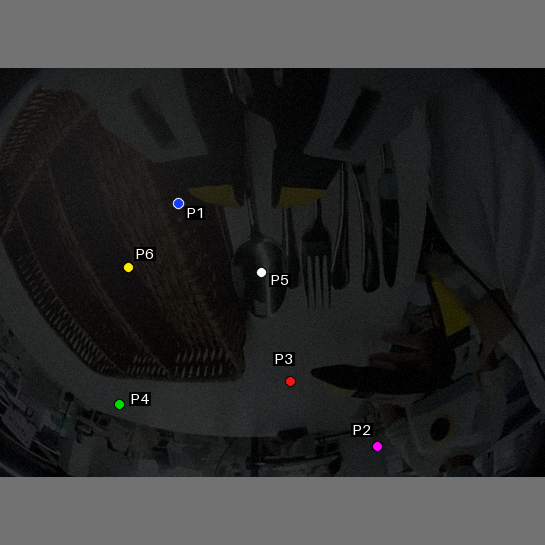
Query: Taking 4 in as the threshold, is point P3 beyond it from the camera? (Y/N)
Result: Y.
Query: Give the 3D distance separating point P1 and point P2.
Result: 157.4 in.
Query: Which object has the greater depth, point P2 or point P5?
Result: Point P2.
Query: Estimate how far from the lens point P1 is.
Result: 4.0 in.
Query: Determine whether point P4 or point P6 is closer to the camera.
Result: Point P6.
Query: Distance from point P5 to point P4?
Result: 27.3 in.
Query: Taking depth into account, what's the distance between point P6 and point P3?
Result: 10.4 in.
